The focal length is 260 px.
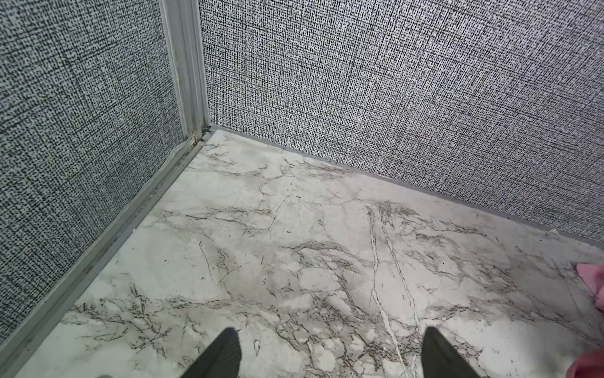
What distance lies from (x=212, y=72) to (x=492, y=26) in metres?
0.484

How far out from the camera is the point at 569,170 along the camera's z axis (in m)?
0.475

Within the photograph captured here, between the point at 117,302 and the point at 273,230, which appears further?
the point at 273,230

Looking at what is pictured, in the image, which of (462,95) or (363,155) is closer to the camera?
(462,95)

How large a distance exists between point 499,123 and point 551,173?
169mm

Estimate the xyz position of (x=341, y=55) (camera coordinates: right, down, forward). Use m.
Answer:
(0.072, -0.216, 0.451)

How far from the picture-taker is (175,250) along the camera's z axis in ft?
1.230

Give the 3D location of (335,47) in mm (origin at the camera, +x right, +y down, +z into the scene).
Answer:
(61, -225, 446)

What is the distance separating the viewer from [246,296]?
1.141 ft

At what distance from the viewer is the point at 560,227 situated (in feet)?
1.799

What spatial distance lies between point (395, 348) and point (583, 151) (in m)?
0.504

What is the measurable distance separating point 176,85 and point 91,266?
31.4cm

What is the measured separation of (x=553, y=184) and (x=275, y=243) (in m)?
0.583

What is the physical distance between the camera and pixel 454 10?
37.0 centimetres

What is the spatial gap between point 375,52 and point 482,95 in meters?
0.203

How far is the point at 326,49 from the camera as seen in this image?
451 mm

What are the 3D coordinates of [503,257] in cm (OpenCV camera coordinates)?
(37.7, 11.8, 45.2)

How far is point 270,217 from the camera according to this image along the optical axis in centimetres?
43.4

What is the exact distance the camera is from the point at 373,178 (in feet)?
1.765

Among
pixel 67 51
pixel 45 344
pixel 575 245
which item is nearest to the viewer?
pixel 45 344

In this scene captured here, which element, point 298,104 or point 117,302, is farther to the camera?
point 298,104

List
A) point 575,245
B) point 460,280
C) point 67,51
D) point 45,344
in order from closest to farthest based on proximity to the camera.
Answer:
point 45,344 < point 67,51 < point 460,280 < point 575,245

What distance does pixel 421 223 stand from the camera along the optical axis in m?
0.476
